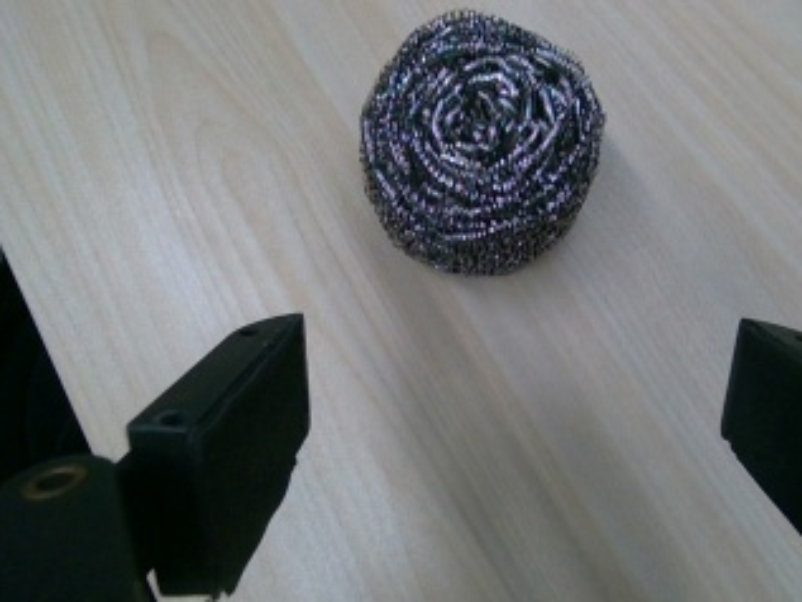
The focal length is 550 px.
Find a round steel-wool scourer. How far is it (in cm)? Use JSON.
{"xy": [484, 117], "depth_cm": 12.1}
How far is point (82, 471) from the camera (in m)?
0.061
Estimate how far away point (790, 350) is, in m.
0.079
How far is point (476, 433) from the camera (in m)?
0.147
